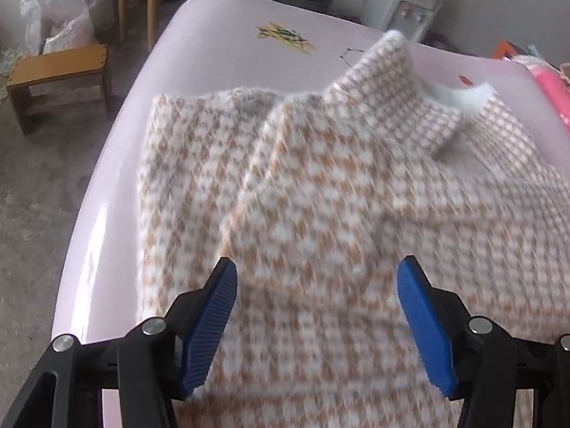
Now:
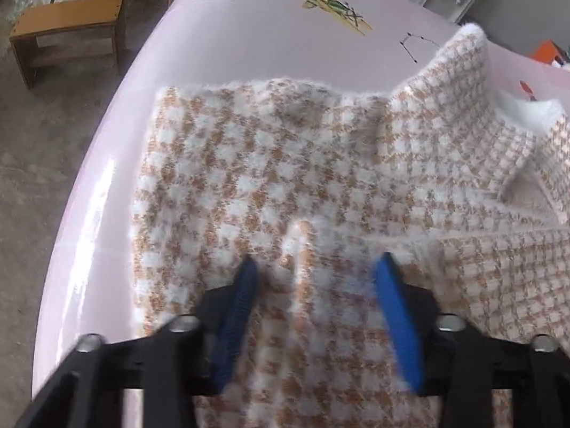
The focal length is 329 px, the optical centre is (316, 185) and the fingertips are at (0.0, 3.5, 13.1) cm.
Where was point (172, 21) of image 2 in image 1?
[155, 60]
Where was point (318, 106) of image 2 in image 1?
[267, 104]
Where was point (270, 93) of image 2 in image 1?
[231, 97]
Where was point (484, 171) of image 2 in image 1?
[410, 141]
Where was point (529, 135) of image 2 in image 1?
[456, 112]
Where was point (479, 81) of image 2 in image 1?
[402, 74]
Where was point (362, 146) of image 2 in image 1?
[297, 129]
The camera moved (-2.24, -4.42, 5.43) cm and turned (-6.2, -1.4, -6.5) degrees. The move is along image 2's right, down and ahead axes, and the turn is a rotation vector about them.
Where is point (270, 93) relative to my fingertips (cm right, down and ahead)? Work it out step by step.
In image 1: (231, 97)
Lens distortion: too large to triangulate
Depth ≈ 15.3 cm
Right of the camera = (x - centre x) × depth / focal length = (270 - 316) × 15.3 / 329 = -2.1 cm
Down from the camera = (y - centre y) × depth / focal length = (93 - 185) × 15.3 / 329 = -4.3 cm
Offset = (right, down, depth) - fingertips = (-2.1, -4.3, 15.3) - (0.0, 3.5, 13.1) = (-2.1, -7.8, 2.2) cm
Would closing now pinch that exact spot? no
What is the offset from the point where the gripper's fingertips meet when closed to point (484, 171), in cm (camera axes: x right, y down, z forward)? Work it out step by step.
In image 1: (410, 141)
Lens distortion: too large to triangulate
Depth ≈ 19.0 cm
Right of the camera ≈ 10.7 cm
Down from the camera ≈ -0.8 cm
Offset = (right, down, depth) - fingertips = (10.7, -0.8, 19.0) - (0.0, 3.5, 13.1) = (10.7, -4.3, 5.9) cm
Would closing now pinch that exact spot? no
